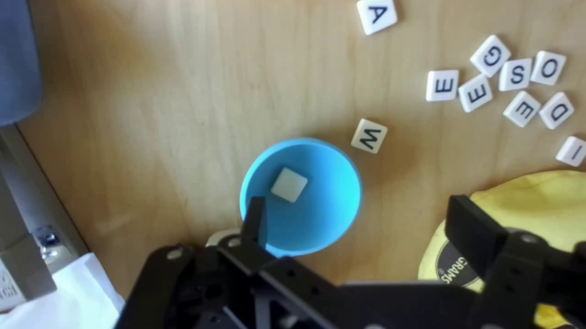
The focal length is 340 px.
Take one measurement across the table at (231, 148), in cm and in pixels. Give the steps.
True size ≈ 34.4 cm
Endpoints: (32, 148), (559, 148)
Size in the image = 559 - 32 = 527 px
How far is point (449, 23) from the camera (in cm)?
19.9
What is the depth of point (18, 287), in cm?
17.0
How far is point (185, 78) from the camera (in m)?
0.19
